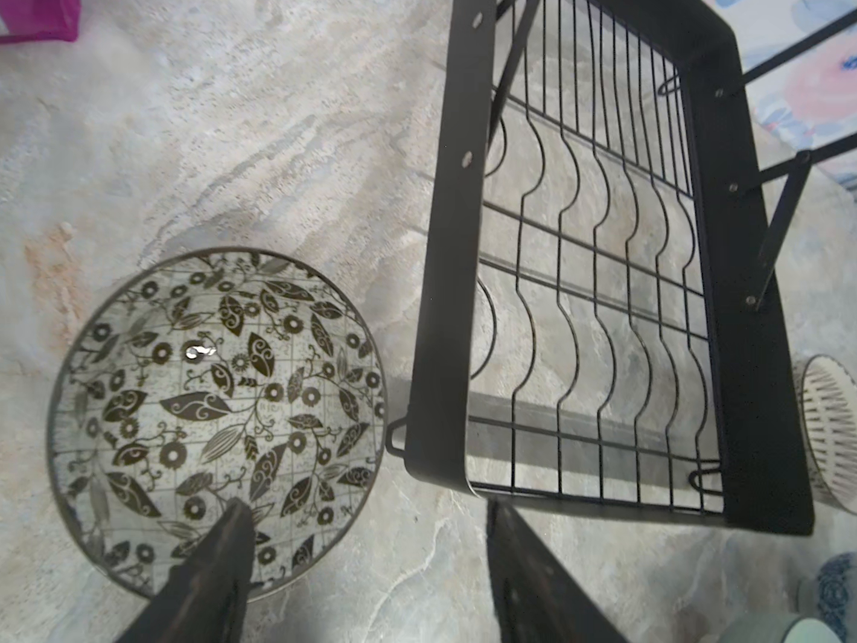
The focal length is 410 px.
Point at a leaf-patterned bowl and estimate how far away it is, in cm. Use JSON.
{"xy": [217, 401], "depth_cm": 19.2}
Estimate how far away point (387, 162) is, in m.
0.266
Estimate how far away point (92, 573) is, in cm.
16.6
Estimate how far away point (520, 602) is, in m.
0.074
